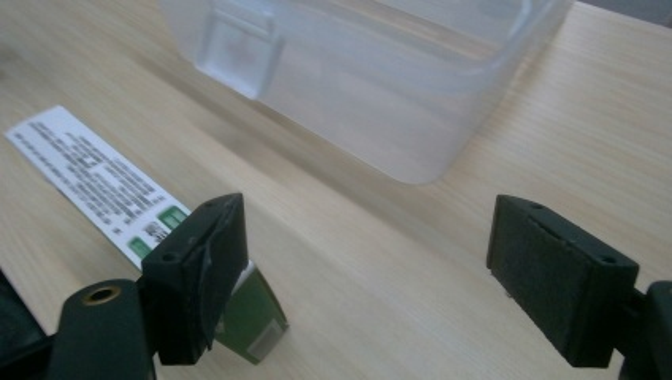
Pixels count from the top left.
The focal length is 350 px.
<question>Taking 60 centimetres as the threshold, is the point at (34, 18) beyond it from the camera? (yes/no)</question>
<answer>No.</answer>
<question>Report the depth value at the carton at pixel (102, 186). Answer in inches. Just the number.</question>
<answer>5.5</answer>
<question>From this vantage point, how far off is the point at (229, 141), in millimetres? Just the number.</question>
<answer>281</answer>
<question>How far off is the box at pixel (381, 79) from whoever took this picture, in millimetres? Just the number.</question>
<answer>203</answer>
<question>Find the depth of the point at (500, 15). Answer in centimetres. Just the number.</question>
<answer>39.4</answer>
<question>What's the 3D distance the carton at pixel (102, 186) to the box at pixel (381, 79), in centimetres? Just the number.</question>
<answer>15.2</answer>
